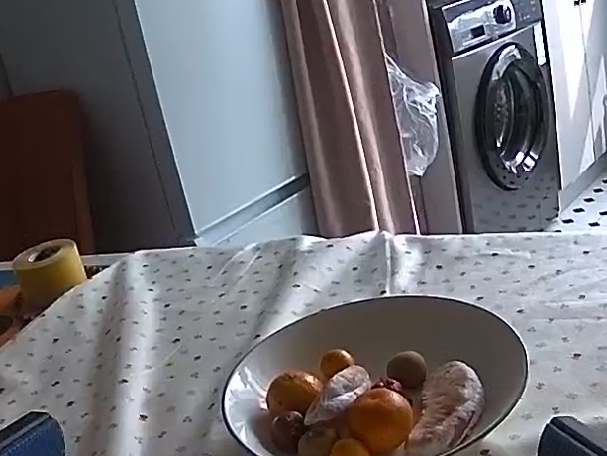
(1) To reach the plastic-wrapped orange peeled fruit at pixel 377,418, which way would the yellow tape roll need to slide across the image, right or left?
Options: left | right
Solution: right
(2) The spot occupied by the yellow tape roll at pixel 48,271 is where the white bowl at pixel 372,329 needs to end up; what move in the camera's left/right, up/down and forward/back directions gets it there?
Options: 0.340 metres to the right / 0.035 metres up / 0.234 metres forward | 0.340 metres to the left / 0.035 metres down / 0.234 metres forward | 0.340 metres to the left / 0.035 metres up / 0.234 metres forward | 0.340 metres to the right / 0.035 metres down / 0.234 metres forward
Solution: 0.340 metres to the left / 0.035 metres up / 0.234 metres forward
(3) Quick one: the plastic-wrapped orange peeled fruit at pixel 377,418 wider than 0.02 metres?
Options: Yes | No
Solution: Yes
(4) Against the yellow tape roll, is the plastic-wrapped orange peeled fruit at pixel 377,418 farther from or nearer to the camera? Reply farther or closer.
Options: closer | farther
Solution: closer
